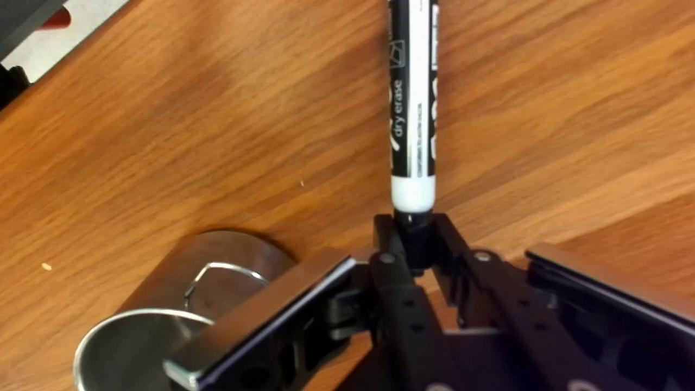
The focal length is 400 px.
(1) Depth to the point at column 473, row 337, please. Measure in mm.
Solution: 92 millimeters
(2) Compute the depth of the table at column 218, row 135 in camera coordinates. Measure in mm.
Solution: 197 millimeters
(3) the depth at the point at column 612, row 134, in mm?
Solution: 174 millimeters
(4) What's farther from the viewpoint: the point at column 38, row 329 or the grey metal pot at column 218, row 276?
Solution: the point at column 38, row 329
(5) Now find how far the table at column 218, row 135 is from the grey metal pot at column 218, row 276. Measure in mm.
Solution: 69 millimeters
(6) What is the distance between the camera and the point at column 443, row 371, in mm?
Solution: 75 millimeters
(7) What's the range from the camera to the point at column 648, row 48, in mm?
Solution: 159 millimeters
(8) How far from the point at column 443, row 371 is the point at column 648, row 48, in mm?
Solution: 161 millimeters
